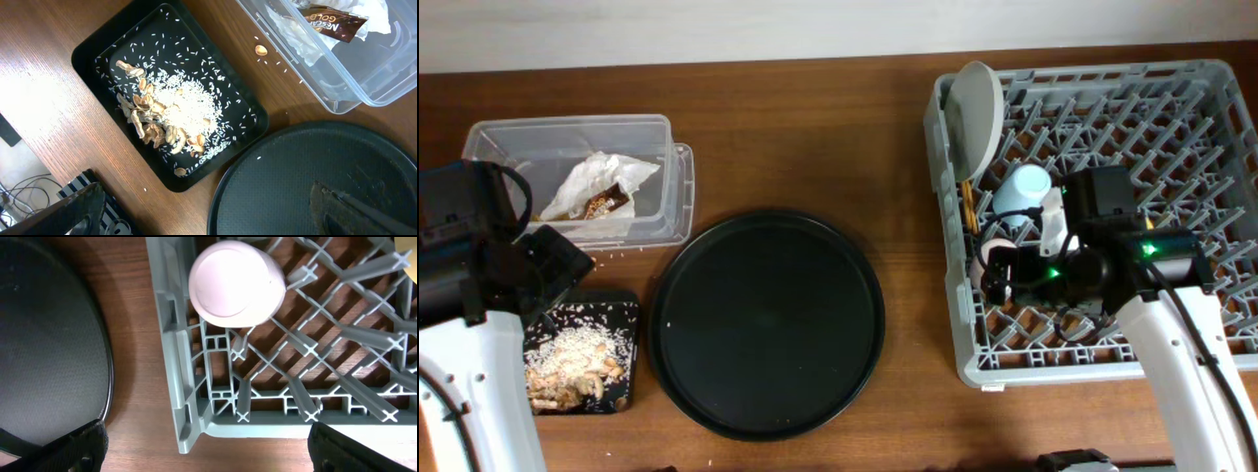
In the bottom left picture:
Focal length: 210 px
how much further forward from the fingertips to the upside-down pink cup at column 236, row 283
Answer: ~0.080 m
in gripper frame, up/down to the upside-down pink cup at column 236, row 283?
Answer: up by 0.055 m
Where's the upside-down pink cup at column 236, row 283 relative to the claw, left or right?
Answer: right
